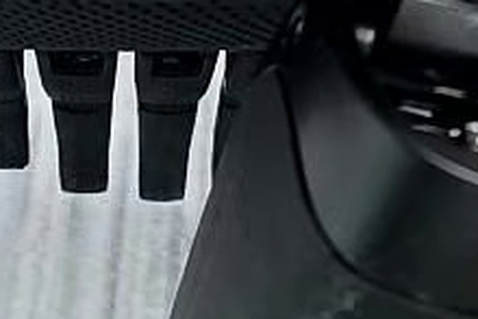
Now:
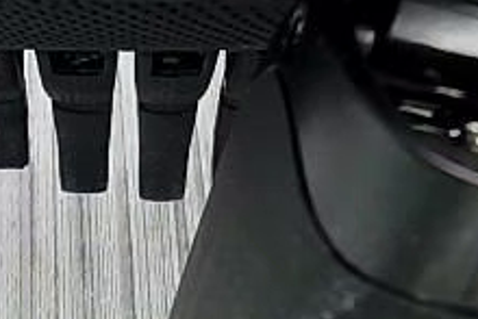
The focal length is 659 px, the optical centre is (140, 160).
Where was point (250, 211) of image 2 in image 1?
on the gripper
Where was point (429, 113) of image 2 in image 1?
on the gripper
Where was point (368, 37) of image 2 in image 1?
on the gripper
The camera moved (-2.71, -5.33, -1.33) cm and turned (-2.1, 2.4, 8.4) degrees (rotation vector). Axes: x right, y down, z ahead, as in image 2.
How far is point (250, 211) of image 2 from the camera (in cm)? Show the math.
In image 1: it moves with the camera, so can't triangulate
Estimated depth ≈ 6.8 cm
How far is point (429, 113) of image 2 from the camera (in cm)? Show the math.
In image 1: it moves with the camera, so can't triangulate
Estimated depth ≈ 5.7 cm
